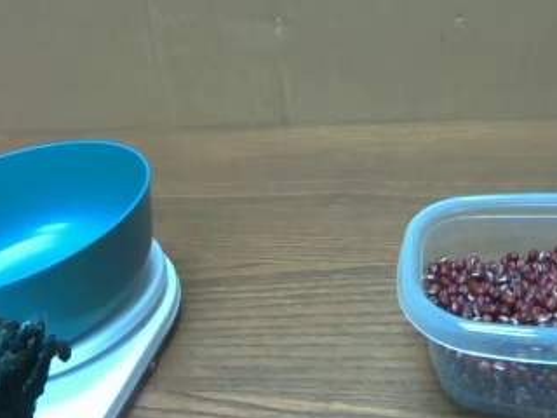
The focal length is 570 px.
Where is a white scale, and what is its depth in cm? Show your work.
Location: (94, 380)
Endpoints: (79, 341), (140, 381)
Apparent size = sqrt((140 - 79)^2 + (381 - 341)^2) = 73 px
Real size: about 4.1 cm
Depth = focal length * real size / apparent size = 570 * 4.1 / 73 = 32.0 cm
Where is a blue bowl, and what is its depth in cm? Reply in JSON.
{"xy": [13, 241], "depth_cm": 39.6}
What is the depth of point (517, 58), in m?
0.577
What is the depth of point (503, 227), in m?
0.337
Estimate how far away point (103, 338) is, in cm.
31.7
